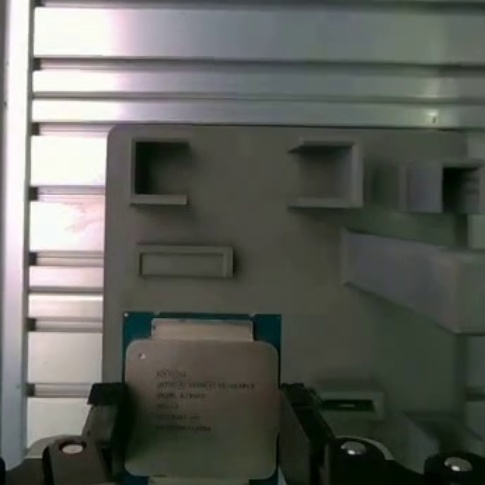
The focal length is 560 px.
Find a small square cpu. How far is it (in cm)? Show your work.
Location: (199, 372)
Edge pixels: (132, 404), (278, 406)
Size in pixels = √((278 − 132)² + (406 − 404)²) = 146 px
True size ≈ 4.0 cm
Depth = focal length × true size ÷ size in pixels = 560 × 4.0 ÷ 146 = 15.3 cm
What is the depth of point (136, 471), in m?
0.152
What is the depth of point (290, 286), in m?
0.332
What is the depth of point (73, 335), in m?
0.338
